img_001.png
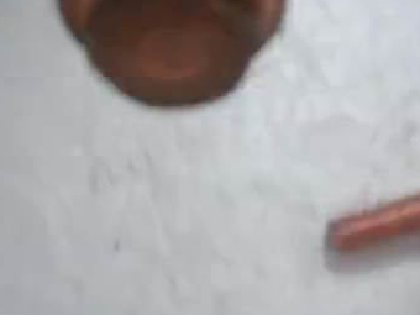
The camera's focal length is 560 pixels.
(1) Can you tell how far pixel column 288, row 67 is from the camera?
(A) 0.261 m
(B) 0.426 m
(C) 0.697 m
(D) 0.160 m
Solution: A
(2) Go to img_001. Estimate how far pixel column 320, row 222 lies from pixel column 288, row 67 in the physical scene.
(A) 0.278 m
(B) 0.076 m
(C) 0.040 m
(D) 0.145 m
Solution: B
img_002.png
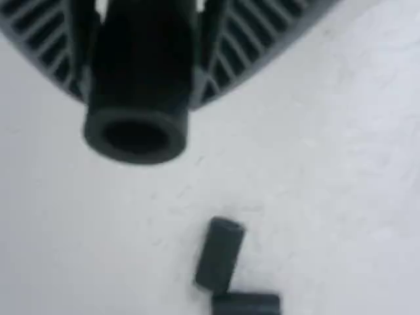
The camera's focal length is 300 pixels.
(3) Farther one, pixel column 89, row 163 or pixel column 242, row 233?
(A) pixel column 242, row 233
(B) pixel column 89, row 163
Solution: B
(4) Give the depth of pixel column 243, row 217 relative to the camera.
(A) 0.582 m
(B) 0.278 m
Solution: B
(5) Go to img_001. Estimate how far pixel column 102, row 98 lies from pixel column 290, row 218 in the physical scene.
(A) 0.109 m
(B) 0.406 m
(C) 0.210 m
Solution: A
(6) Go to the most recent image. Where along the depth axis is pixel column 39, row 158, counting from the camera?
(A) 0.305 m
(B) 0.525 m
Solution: A
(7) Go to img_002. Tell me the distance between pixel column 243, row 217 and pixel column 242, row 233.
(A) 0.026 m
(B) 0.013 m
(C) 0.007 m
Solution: A
